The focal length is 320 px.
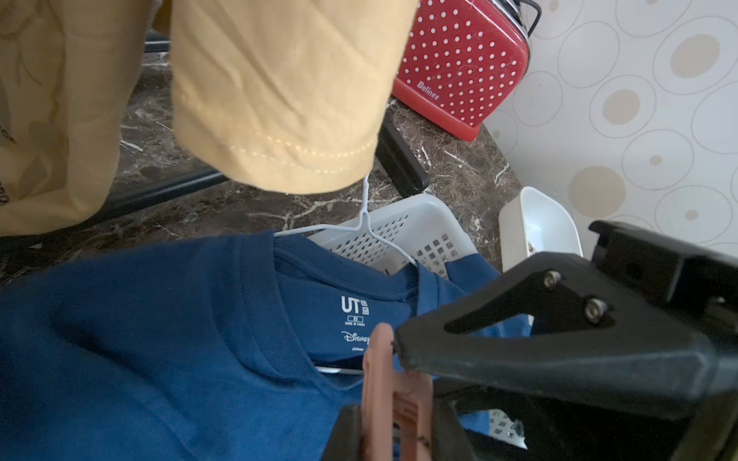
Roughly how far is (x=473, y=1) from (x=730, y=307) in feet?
1.579

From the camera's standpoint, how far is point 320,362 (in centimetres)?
22.1

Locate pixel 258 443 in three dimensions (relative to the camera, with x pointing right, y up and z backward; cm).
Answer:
(-6.6, -12.1, -19.6)

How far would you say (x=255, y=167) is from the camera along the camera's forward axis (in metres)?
0.110

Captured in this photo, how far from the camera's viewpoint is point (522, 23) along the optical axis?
49.6 centimetres

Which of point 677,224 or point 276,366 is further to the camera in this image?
point 677,224

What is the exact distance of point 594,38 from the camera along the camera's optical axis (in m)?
0.569

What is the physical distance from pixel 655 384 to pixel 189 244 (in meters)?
0.239

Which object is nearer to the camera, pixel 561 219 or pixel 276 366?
pixel 276 366

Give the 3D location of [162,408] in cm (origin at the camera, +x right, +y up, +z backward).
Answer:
(-10.7, -8.7, -17.4)

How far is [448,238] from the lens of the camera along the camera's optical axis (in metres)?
0.373

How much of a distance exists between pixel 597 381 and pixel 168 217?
0.366 metres

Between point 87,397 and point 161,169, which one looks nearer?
point 87,397

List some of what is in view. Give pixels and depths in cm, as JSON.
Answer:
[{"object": "pinkish clothespin", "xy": [379, 374], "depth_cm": 9.1}]

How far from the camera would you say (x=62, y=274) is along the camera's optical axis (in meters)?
0.178

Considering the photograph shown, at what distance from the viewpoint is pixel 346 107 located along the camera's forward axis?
101 mm

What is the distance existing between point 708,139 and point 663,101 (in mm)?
93

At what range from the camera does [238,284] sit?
8.23 inches
